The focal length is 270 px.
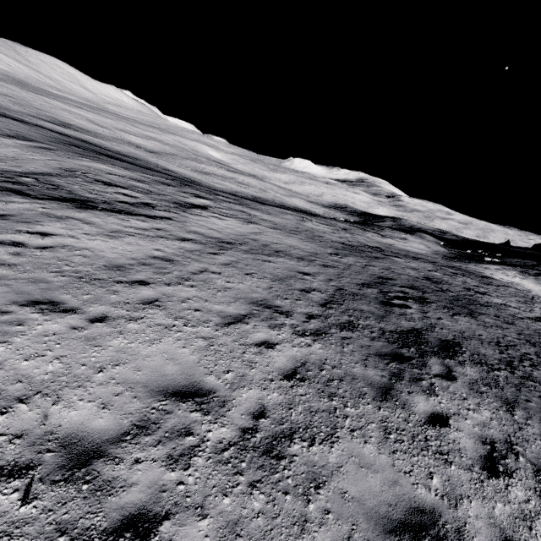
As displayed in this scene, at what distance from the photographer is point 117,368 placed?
16.8ft

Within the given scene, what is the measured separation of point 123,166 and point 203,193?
8140mm

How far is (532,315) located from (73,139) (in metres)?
51.4

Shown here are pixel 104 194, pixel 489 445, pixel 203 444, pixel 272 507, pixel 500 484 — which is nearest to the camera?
pixel 272 507

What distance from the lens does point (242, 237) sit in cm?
1514

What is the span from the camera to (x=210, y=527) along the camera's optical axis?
344cm

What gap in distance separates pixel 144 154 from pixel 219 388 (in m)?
68.2

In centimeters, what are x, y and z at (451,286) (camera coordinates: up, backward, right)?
(-99, -1720, 1153)

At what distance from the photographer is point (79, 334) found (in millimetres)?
5590

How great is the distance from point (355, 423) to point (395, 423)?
0.92 metres

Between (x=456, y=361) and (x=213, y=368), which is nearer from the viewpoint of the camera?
(x=213, y=368)

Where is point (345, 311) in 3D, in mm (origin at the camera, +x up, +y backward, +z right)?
(-1491, -9836, 2720)

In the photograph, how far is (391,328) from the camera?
936cm

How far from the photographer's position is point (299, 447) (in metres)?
4.70

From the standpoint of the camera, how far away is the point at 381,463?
4.75m

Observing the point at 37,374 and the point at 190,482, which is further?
the point at 37,374

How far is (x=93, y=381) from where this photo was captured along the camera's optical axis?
4.77 meters

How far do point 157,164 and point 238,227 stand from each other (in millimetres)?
46354

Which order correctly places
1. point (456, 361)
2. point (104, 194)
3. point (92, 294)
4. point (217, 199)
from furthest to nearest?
point (217, 199) > point (104, 194) > point (456, 361) > point (92, 294)

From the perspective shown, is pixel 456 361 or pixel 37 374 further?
pixel 456 361

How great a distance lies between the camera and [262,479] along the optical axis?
411cm

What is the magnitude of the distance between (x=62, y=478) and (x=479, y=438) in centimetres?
747

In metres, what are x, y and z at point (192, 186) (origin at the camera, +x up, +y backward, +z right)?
(7.77, -24.98, -7.22)
